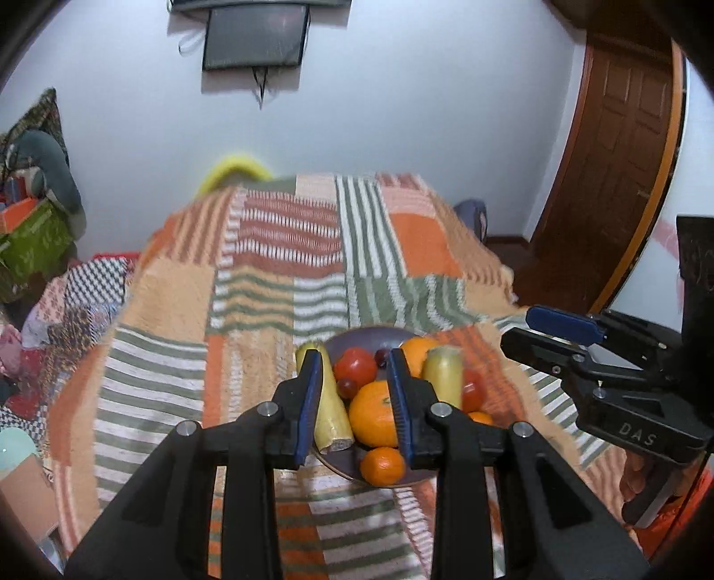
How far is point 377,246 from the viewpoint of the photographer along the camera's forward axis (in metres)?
0.47

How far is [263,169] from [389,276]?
948mm

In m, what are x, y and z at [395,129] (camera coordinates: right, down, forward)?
(0.182, -0.762, 1.149)

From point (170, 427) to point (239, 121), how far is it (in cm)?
113.0

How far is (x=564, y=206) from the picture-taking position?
60.96 inches

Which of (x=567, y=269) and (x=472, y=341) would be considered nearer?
(x=472, y=341)

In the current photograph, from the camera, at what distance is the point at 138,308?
0.26 metres

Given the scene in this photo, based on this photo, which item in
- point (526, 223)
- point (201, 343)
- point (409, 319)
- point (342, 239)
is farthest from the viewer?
point (526, 223)

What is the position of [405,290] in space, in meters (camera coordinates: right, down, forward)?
(0.073, 0.004, 0.415)

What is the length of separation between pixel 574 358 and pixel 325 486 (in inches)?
8.45

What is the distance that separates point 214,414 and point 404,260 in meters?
0.36

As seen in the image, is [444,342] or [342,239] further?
[342,239]

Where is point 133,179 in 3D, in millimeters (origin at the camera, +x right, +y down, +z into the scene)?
(-1001, -487, 844)

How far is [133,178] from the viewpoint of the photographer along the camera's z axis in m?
0.84

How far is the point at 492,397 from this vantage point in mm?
275

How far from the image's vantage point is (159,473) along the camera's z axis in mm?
44

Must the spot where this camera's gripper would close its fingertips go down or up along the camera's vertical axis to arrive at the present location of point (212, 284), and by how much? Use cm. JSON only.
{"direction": "up", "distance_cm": 4.0}

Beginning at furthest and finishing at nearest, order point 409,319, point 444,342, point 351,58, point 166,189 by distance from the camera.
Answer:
point 166,189
point 351,58
point 409,319
point 444,342

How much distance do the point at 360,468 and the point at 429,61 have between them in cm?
147.5

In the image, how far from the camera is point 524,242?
198.1 centimetres

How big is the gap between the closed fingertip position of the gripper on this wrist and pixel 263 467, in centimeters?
7.9

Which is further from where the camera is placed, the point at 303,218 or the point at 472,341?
the point at 303,218

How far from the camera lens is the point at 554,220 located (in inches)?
65.58

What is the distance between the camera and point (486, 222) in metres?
1.39

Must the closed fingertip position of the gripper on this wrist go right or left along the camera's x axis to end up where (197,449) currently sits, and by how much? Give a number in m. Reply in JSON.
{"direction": "left", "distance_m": 0.044}

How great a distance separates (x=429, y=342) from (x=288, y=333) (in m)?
0.16

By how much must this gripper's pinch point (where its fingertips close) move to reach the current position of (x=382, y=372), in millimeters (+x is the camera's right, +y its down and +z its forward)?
(28, 58, 161)
